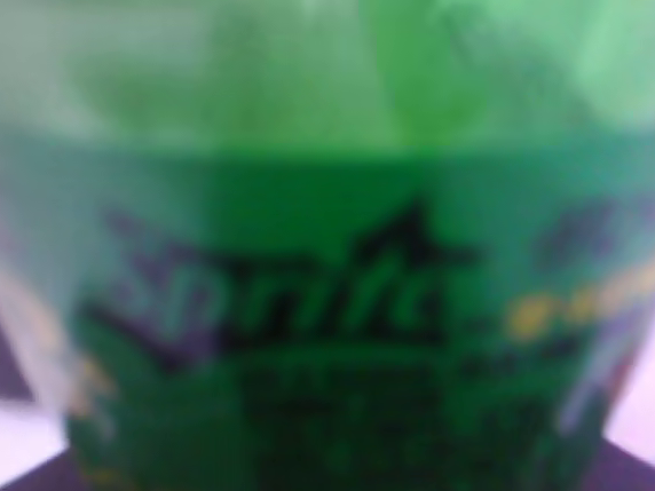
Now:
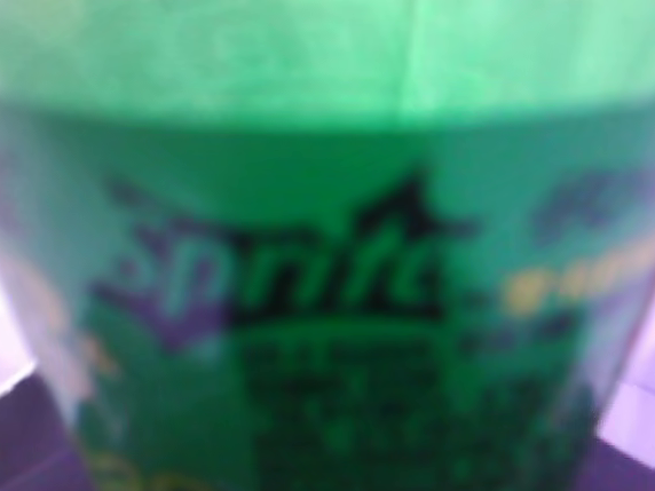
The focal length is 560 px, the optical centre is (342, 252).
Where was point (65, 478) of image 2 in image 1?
on the gripper
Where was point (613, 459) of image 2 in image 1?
on the gripper
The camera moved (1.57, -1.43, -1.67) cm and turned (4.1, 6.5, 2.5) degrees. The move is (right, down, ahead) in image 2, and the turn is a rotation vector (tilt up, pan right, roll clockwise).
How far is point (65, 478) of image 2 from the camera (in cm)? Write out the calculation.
Same point in image 1: it moves with the camera, so can't triangulate
Depth: about 6.8 cm
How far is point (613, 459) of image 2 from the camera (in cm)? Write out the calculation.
Same point in image 1: it moves with the camera, so can't triangulate
Depth: about 7.2 cm
